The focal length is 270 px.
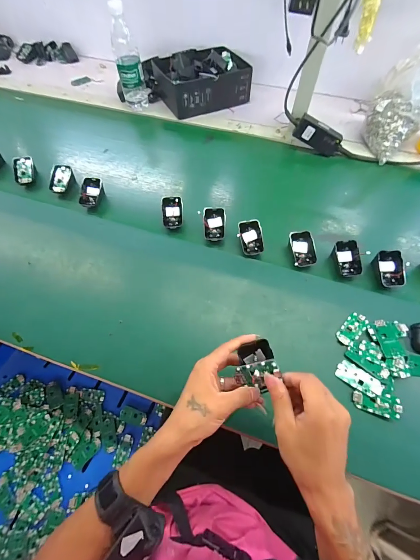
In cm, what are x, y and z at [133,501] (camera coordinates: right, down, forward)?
(-8.4, 24.5, 29.4)

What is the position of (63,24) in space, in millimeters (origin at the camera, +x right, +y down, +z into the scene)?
(-564, -981, 1021)

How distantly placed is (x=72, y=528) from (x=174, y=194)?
59.2 cm

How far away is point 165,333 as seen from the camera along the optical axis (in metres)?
0.499

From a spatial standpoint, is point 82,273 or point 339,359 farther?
point 82,273

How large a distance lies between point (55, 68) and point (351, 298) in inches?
48.77

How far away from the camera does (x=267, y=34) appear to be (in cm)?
89.4

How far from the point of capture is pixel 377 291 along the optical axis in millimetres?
498

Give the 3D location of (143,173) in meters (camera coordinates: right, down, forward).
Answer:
(-0.169, -0.269, 0.671)

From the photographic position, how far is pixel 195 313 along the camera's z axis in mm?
504

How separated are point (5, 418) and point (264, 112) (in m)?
1.049

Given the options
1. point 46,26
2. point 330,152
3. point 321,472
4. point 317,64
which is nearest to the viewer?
point 321,472

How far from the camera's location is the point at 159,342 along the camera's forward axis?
49.5 cm

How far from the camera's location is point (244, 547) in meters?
0.397

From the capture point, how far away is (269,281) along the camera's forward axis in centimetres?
50.0

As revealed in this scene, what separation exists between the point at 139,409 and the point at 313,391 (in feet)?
1.524

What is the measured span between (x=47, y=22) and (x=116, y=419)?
142.7 centimetres

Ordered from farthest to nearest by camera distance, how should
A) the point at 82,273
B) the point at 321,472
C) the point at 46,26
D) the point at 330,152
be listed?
the point at 46,26 → the point at 330,152 → the point at 82,273 → the point at 321,472

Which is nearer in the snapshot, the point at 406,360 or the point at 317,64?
the point at 406,360

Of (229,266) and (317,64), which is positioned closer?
(229,266)

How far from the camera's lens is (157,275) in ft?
1.763

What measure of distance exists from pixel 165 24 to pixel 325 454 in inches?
48.84

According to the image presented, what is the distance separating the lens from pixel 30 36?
1029mm
